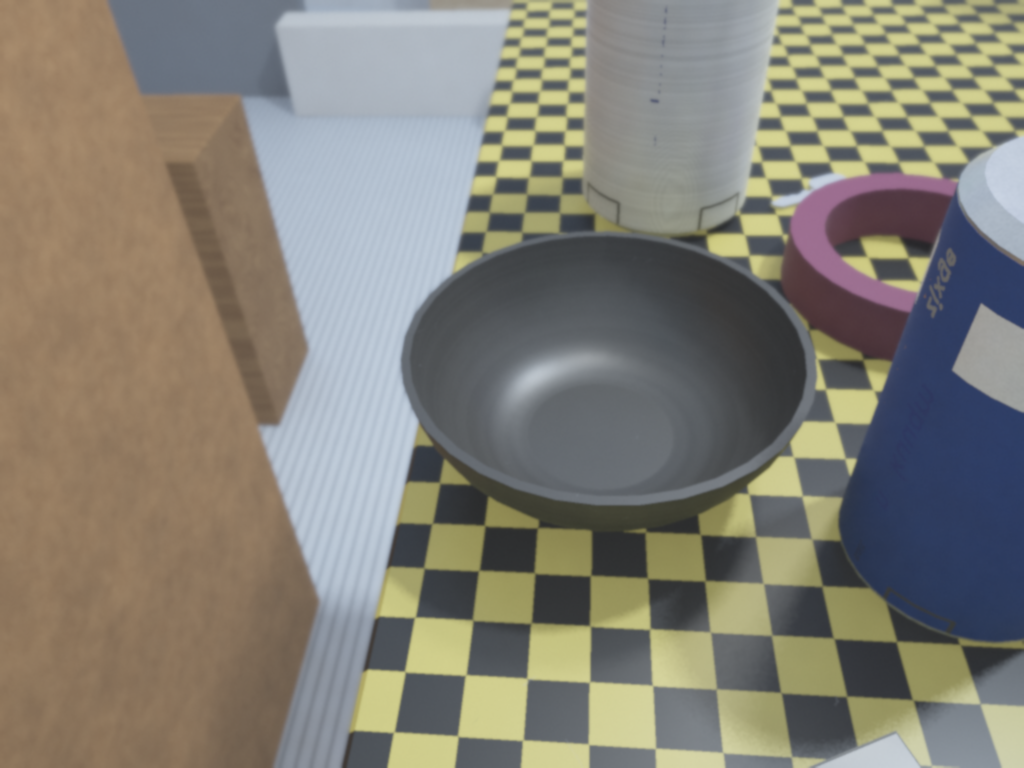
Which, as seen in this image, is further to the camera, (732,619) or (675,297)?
(675,297)

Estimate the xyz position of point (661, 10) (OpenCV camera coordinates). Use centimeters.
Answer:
(5.5, -13.9, 30.9)

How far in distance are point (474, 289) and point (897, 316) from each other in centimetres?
15.3

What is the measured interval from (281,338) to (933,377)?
1.496 m

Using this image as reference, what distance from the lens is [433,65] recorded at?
2424 mm

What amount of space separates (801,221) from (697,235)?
0.051m

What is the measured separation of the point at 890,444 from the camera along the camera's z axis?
215mm

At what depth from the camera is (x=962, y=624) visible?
223 millimetres

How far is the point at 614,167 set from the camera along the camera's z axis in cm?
36.3

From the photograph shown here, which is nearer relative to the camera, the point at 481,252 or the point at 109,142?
the point at 481,252

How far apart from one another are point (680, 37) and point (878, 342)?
5.37 inches

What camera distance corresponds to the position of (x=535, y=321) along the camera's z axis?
31.1cm

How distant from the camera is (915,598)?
226mm

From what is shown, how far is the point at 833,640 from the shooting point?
23.3 centimetres

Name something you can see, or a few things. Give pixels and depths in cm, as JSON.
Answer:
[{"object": "bowl", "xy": [608, 378], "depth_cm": 30.8}]

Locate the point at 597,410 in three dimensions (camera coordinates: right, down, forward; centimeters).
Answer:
(3.0, 0.9, 29.6)

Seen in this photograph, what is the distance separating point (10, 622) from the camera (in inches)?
23.37

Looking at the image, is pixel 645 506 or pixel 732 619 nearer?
pixel 645 506
